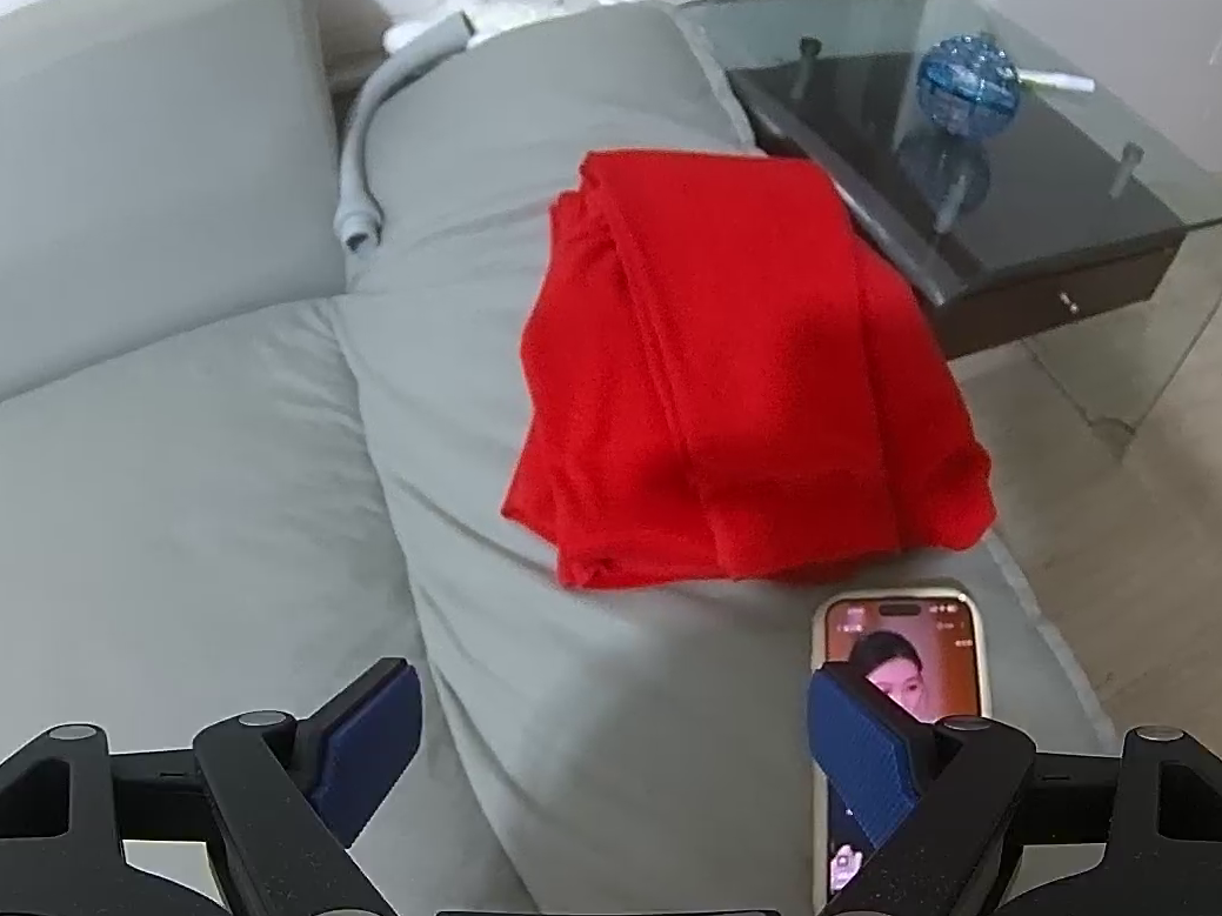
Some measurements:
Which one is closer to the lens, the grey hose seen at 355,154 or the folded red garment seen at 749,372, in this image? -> folded red garment
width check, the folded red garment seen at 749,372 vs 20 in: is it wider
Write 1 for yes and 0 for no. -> 0
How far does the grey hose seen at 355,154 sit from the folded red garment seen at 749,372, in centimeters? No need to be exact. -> 38
